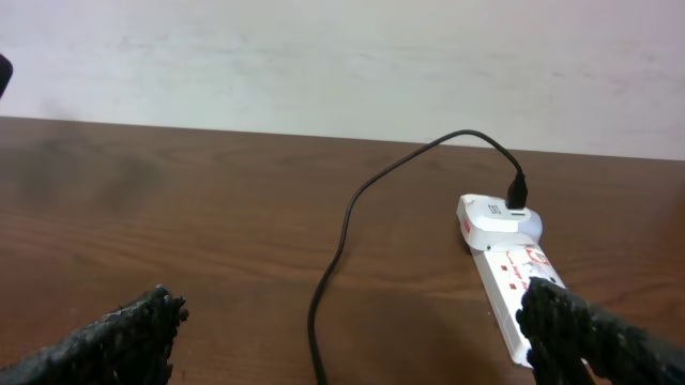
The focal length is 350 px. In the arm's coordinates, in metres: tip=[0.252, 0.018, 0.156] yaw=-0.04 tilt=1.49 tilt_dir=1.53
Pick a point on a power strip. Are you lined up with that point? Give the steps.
Power strip: pixel (500, 230)
Spot straight below the gripper: below the image
Error right in the image: about 0.150 m
Error up in the image: about 0.194 m
Image right, in the arm's axes = (cos(yaw), sin(yaw)) = (cos(-0.04), sin(-0.04)) = (0.999, -0.040)
Image up, in the arm's axes = (-sin(yaw), cos(yaw)) = (0.040, 0.999)
Move = error right * image right + error up * image up = 0.150 * (0.999, -0.040) + 0.194 * (0.040, 0.999) = (0.158, 0.188) m
Target = tip + move = (0.252, 0.018) + (0.158, 0.188) = (0.410, 0.206) m
Distance to move = sqrt(0.158^2 + 0.188^2) = 0.246 m
Lined up (within 0.02 m)? 0.246 >= 0.02, so no
